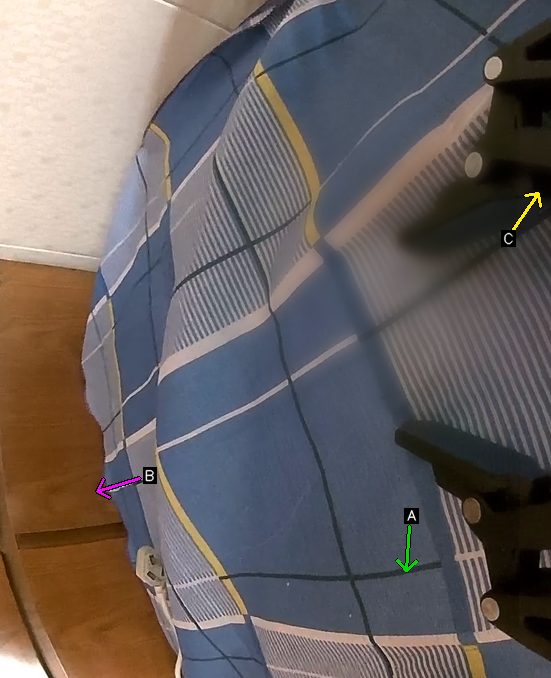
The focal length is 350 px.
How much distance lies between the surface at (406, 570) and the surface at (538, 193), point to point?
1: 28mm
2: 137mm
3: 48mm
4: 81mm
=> 2
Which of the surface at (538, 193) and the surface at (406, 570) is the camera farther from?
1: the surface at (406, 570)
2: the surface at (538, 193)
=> 1
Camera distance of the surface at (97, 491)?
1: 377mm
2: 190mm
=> 1
